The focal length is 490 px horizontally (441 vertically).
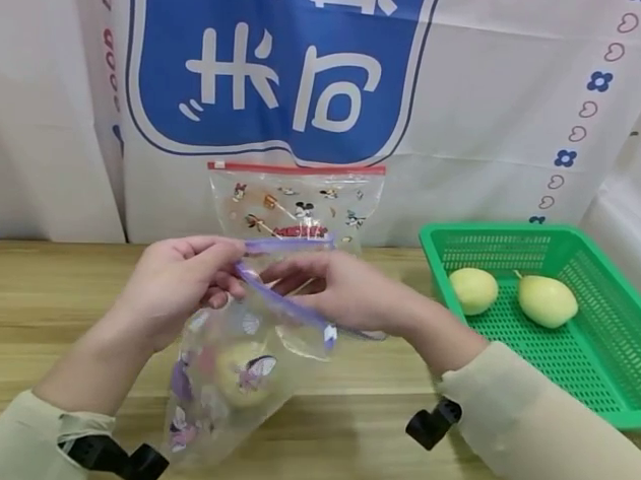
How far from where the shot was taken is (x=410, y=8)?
61.3 centimetres

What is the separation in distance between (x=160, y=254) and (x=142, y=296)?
0.171ft

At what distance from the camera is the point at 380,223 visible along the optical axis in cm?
83.5

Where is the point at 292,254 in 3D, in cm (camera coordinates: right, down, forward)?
(-2.6, 1.5, 47.2)

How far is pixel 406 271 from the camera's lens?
2.555 ft

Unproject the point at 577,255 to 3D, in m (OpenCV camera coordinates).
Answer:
(0.395, 0.027, 0.745)

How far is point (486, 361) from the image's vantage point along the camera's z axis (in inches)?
14.71

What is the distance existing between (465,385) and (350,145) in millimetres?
443

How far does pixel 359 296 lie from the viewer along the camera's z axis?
421 mm

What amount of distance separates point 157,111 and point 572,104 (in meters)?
0.60

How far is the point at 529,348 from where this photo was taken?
27.22 inches

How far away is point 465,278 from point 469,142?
23.8 cm

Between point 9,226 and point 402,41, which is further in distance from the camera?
point 9,226

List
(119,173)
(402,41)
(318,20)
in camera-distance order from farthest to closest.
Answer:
(119,173) → (402,41) → (318,20)

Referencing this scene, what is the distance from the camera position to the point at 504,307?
737 millimetres

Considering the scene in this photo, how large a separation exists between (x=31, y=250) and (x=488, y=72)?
2.470 feet

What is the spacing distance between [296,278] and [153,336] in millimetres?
151

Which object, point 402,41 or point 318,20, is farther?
point 402,41

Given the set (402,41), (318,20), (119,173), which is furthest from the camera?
(119,173)

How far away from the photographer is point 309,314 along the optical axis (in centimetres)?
43.3

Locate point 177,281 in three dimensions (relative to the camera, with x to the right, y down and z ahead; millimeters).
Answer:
(-113, 36, 392)

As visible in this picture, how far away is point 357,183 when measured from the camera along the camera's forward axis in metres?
0.72

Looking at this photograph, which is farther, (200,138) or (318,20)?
(200,138)
